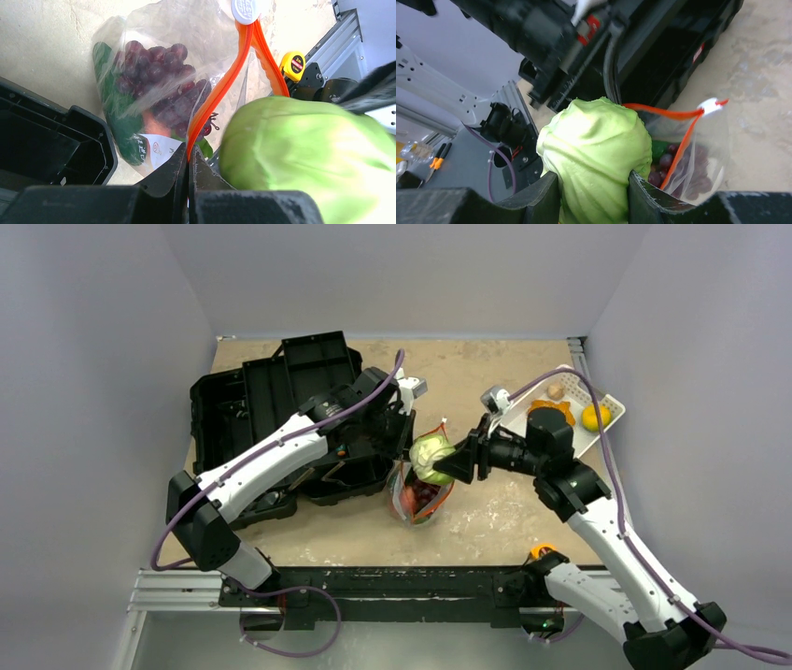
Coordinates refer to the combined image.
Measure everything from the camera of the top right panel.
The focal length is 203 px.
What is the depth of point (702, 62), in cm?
45.4
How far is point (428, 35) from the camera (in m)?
0.58
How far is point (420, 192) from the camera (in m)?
0.03
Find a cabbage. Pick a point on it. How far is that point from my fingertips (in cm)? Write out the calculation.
Where the fingertips would meet: pixel (594, 165), depth ≈ 14.6 cm
Cabbage: pixel (594, 144), depth ≈ 12.2 cm
Ahead = object depth − fingertip depth = 12.2 − 14.6 = -2.4 cm
Right of the fingertips ≈ 0.1 cm
Down from the fingertips ≈ -1.8 cm
Total distance = √(ahead² + right² + down²) = √((-2.4)² + 0.1² + (-1.8)²) = 3.0 cm
